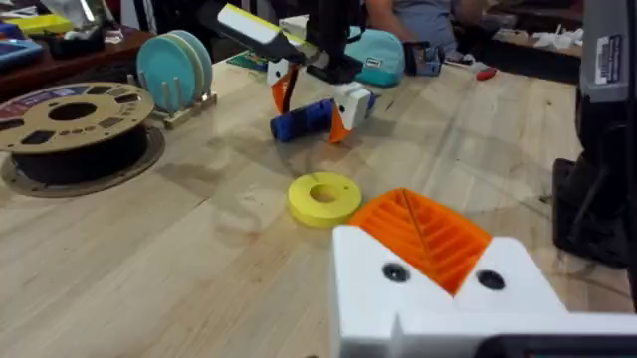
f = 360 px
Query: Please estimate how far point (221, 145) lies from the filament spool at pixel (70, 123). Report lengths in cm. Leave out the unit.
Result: 18.9
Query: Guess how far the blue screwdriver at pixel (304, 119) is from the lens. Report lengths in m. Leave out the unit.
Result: 0.560
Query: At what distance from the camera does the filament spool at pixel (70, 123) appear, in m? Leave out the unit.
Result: 0.445
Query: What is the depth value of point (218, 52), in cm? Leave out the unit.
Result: 236.2
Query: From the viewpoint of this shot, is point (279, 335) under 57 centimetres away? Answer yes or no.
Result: Yes
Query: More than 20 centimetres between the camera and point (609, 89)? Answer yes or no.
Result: Yes
